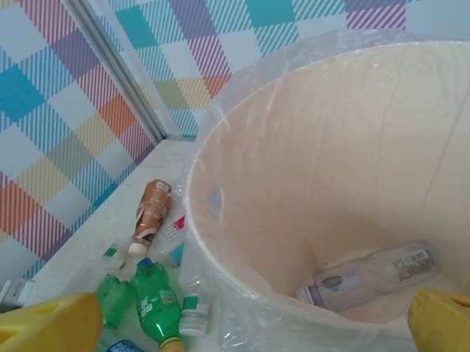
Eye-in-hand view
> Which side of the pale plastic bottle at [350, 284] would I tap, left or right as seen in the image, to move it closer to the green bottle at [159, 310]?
right
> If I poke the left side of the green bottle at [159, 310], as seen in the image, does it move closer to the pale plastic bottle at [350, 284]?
yes
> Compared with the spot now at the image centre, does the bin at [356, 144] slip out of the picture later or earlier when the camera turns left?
earlier
